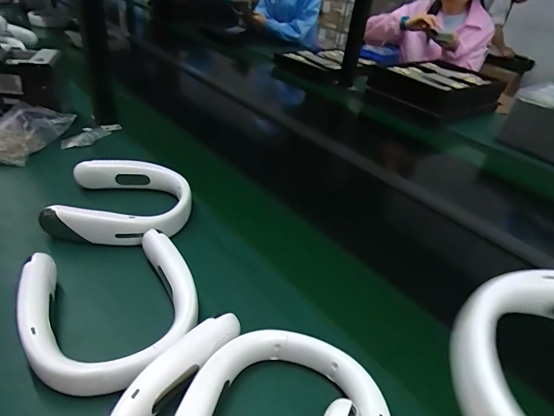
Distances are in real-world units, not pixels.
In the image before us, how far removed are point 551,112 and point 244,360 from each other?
110.6cm

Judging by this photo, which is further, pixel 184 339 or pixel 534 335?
pixel 534 335

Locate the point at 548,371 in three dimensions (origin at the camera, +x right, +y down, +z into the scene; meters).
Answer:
(1.408, 0.846, 1.954)

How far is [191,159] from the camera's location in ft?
4.078

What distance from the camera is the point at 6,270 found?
50.3 cm

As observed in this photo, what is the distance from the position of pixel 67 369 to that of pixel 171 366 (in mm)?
101

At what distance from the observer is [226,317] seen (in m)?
0.418

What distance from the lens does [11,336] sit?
0.424m

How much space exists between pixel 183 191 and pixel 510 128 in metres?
1.049

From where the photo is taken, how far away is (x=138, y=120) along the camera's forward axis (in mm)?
1127

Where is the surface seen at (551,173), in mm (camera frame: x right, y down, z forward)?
(805, -102, 1108)

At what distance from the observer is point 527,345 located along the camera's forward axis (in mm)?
2028

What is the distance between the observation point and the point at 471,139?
1327 mm

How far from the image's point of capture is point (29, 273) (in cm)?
43.9

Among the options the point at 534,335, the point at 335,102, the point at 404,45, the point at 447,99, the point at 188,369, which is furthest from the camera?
the point at 534,335

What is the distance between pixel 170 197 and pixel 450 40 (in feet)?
4.654

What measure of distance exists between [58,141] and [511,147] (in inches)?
49.11

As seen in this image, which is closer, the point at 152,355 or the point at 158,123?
the point at 152,355

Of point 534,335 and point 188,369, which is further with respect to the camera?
point 534,335

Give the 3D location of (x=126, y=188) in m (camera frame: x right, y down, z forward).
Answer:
(-0.273, -0.035, 0.675)

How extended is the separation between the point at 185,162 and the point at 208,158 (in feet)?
0.261

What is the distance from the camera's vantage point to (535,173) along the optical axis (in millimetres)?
1151

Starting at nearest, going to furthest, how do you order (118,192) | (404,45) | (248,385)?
(248,385) < (118,192) < (404,45)
